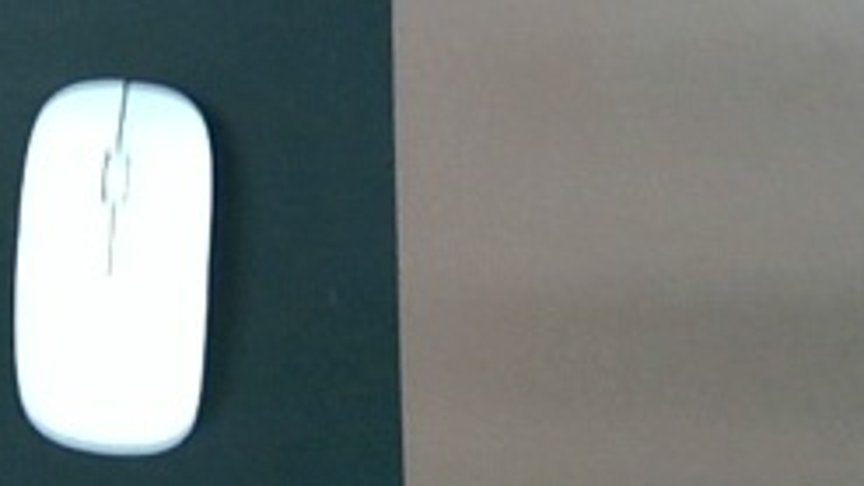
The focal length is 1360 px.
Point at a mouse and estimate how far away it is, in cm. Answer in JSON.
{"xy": [113, 270], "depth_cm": 40.1}
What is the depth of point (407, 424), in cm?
42.5
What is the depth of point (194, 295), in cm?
40.2
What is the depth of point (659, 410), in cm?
41.8
